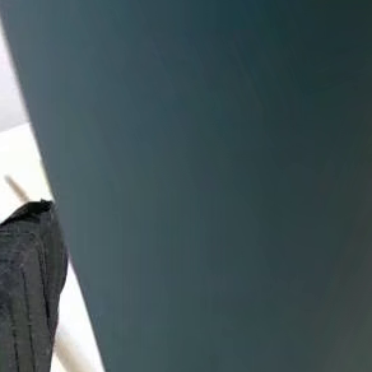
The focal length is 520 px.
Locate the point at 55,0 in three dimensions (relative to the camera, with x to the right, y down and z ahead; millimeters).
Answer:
(-15, -21, 56)

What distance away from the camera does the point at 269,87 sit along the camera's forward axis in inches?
2.16

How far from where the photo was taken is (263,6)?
0.05 meters

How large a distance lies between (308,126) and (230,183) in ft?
0.03

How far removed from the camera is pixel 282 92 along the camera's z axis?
5.5 centimetres

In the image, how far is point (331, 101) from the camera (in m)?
0.06

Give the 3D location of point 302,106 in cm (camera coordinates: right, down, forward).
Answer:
(1.2, -0.8, 5.5)

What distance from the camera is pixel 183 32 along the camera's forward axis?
0.175 ft

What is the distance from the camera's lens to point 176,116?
0.06 meters

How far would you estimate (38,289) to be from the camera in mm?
80

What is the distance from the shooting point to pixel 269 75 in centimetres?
5.4

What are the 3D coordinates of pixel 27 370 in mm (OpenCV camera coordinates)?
(-23, 26, 73)

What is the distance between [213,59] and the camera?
0.05 meters
